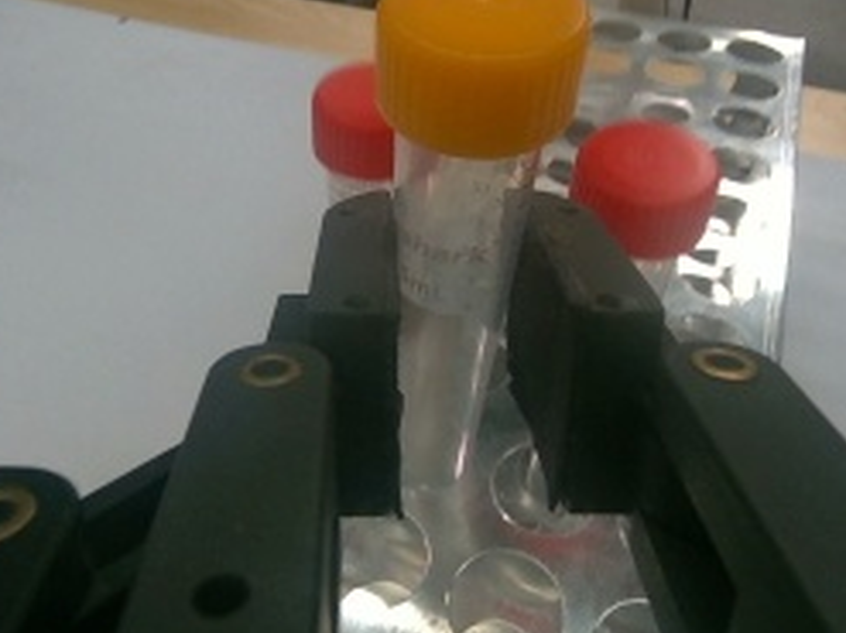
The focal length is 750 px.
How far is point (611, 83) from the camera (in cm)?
23.9
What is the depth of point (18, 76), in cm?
39.6
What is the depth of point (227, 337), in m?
0.261
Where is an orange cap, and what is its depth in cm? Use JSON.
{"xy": [484, 22], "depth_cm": 6.4}
